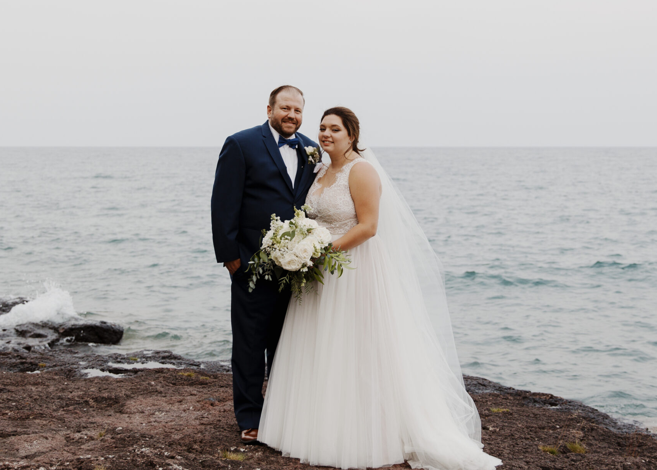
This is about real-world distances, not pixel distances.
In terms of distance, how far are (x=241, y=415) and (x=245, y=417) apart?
0.04m

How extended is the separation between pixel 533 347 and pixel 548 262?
9517mm

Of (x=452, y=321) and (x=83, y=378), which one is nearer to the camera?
(x=83, y=378)

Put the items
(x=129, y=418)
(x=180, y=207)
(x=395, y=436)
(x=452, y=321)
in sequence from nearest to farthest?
(x=395, y=436) < (x=129, y=418) < (x=452, y=321) < (x=180, y=207)

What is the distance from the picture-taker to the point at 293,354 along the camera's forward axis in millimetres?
4961

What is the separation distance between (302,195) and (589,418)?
15.4 ft

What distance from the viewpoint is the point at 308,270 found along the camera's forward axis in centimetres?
478

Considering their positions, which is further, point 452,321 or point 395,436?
point 452,321

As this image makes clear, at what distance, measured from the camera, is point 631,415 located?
8767 mm

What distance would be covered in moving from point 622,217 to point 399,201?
3092 cm

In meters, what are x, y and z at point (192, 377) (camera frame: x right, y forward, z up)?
(-1.61, 7.69, -1.68)

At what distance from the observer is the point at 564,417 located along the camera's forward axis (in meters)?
7.19

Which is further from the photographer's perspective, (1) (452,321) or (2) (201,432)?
(1) (452,321)

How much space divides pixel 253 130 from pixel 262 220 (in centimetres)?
71

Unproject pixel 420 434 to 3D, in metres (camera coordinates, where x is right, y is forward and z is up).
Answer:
(0.67, 4.78, -1.44)

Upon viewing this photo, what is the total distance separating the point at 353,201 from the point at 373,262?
50 centimetres

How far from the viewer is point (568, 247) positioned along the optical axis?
23530 millimetres

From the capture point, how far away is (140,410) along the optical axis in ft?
19.6

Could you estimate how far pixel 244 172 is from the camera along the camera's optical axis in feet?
16.0

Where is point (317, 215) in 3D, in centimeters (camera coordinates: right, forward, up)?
(-8, 496, 15)

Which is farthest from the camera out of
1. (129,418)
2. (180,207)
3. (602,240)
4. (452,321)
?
(180,207)

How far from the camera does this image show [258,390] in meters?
5.24

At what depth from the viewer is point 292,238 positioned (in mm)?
4586
